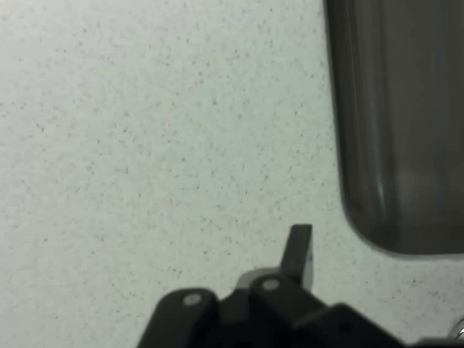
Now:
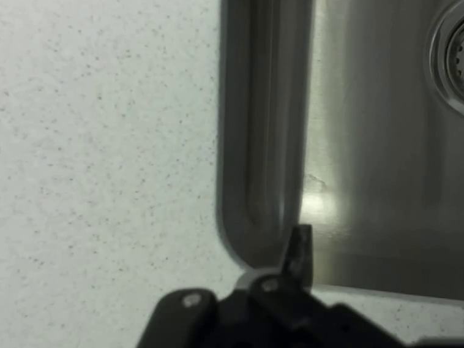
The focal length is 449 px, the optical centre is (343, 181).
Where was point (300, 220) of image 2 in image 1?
[401, 198]
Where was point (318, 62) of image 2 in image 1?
[394, 37]
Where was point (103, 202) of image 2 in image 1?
[231, 204]
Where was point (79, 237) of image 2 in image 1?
[212, 241]
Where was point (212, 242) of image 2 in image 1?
[341, 227]
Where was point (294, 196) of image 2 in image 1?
[391, 175]
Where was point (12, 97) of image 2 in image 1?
[132, 116]
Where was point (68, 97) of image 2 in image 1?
[184, 107]
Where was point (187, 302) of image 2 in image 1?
on the gripper
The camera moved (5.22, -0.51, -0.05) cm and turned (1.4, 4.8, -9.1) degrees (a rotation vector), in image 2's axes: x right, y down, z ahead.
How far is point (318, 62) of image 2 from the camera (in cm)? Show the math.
Match in image 1: (394, 37)
Lens distortion: small
Corrected for the turn = (394, 37) rotated by (-1.4, -4.8, 9.1) degrees = (377, 57)
Disparity in x = 377 − 318 = 59 px
Pixels from centre = 377 − 343 = 34 px
Depth = (focal length × move right − pixels from centre × move ahead) ÷ disparity = (449 × 5.22 − 34 × (-0.05)) ÷ 59 = (2343.78 − (-1.7)) ÷ 59 = 2345.48 ÷ 59 = 39.8 cm
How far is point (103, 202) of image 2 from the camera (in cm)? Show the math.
Match in image 1: (231, 204)
Lens distortion: small
Corrected for the turn = (231, 204) rotated by (-1.4, -4.8, 9.1) degrees = (187, 194)
Disparity in x = 187 − 103 = 84 px
Pixels from centre = 187 − 343 = -156 px
Depth = (focal length × move right − pixels from centre × move ahead) ÷ disparity = (449 × 5.22 − (-156) × (-0.05)) ÷ 84 = (2343.78 − 7.8) ÷ 84 = 2335.98 ÷ 84 = 27.8 cm
